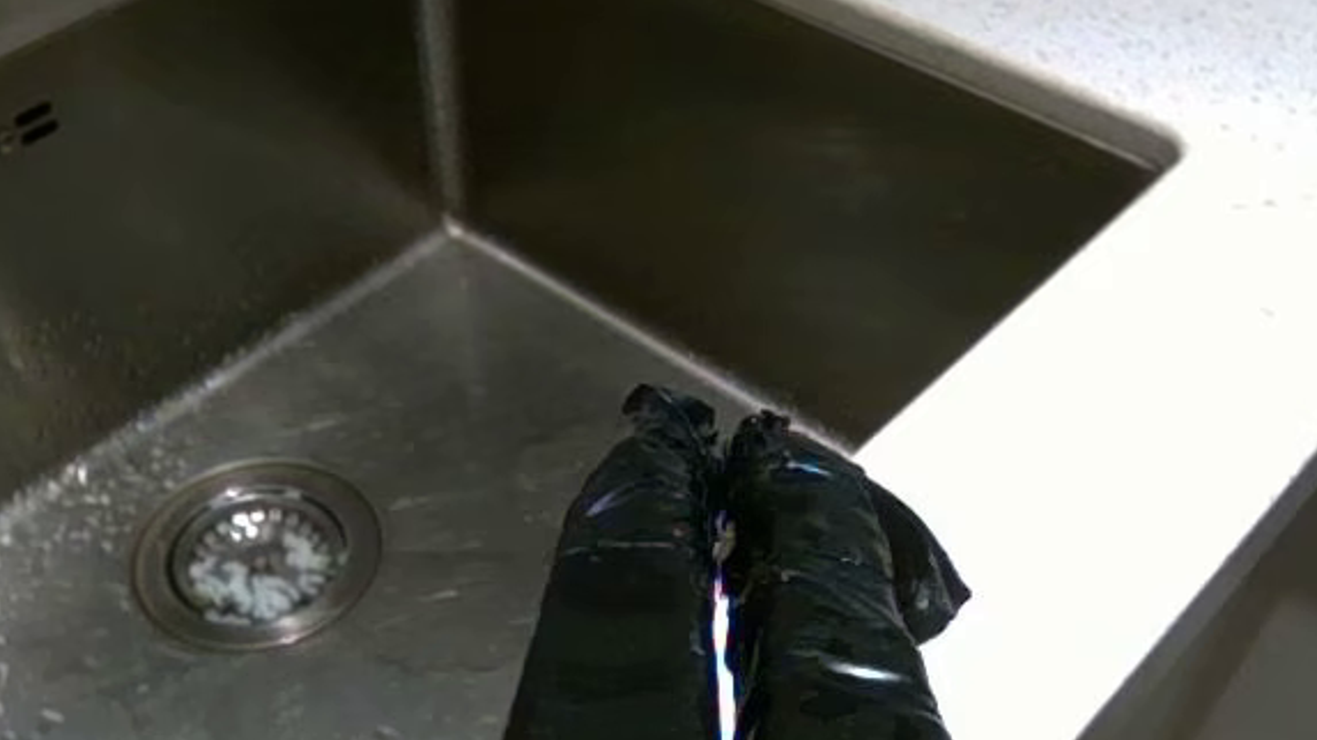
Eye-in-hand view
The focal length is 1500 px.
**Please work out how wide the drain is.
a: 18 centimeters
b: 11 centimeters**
b: 11 centimeters

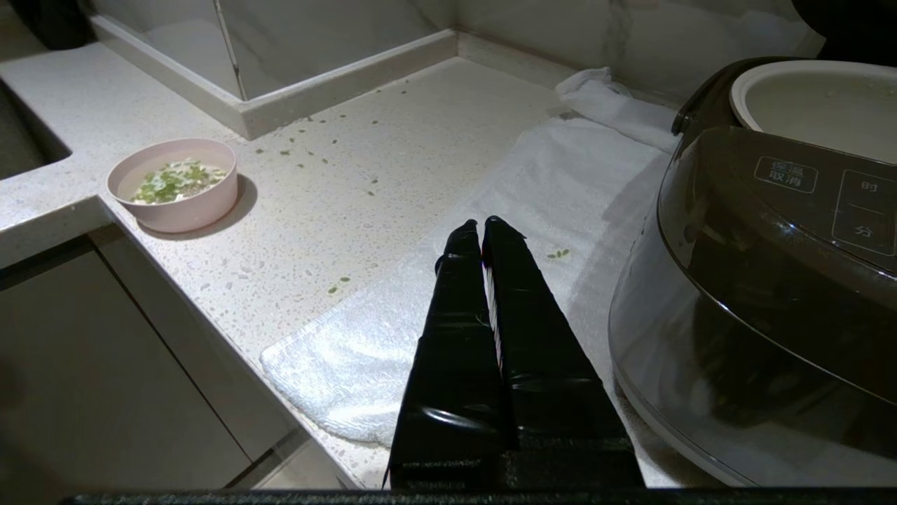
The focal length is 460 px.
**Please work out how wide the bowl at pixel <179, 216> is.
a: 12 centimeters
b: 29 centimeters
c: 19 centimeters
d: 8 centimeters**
a: 12 centimeters

